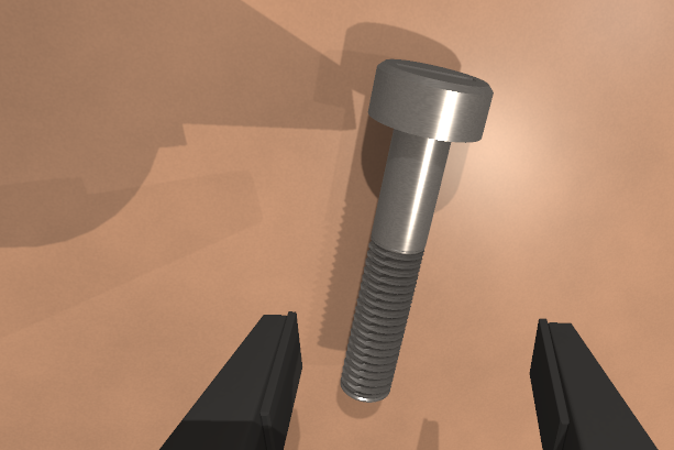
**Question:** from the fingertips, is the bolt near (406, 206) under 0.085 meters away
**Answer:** Yes.

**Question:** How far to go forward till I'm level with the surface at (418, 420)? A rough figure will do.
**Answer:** Roughly 0.06 meters.

